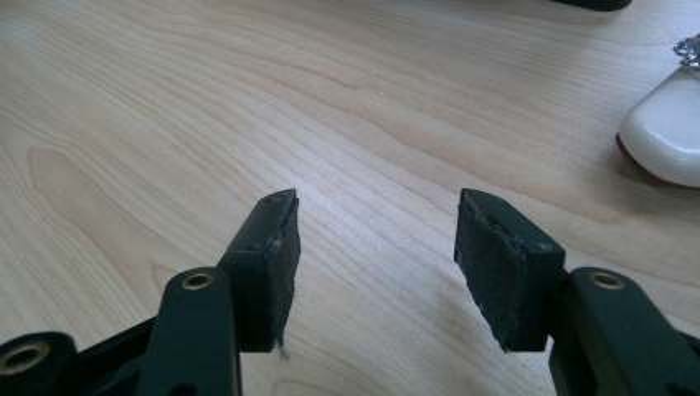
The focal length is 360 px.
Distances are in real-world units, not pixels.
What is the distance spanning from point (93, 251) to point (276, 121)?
0.350ft

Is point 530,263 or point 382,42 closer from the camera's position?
point 530,263

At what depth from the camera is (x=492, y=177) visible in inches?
5.90

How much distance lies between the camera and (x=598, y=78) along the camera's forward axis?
0.164m

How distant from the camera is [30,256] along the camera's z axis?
0.564ft

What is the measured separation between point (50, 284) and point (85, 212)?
3.7cm

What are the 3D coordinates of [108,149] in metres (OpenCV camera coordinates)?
(-0.134, -0.027, 0.198)

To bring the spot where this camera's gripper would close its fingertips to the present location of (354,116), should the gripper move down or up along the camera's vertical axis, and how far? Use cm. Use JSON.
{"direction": "up", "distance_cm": 4.7}

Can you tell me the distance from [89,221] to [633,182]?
9.53 inches

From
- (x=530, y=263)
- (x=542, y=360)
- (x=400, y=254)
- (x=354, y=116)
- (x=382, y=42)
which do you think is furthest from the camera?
(x=382, y=42)

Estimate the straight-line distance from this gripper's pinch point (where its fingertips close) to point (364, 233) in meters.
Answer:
0.036

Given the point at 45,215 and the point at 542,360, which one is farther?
the point at 45,215

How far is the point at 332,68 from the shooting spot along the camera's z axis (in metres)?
0.198

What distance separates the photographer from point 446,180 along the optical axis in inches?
6.01

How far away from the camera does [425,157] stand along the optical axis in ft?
0.525

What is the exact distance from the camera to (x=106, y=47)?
248mm

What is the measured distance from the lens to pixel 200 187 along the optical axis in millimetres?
174

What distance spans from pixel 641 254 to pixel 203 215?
175mm

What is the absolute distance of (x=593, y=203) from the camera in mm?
137

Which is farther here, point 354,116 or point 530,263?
point 354,116

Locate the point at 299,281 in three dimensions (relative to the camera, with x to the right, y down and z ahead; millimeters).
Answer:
(-20, 33, 143)

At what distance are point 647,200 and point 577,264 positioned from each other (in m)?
0.039

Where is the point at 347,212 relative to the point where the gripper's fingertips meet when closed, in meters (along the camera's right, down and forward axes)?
(-0.010, 0.000, 0.041)

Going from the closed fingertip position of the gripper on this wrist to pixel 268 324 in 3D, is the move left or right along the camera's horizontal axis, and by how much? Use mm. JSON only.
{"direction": "left", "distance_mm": 25}

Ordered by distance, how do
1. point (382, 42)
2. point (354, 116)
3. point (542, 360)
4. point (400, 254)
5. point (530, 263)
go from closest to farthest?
point (530, 263) < point (542, 360) < point (400, 254) < point (354, 116) < point (382, 42)

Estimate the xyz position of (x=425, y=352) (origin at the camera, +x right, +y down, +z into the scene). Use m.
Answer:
(0.026, 0.053, 0.123)
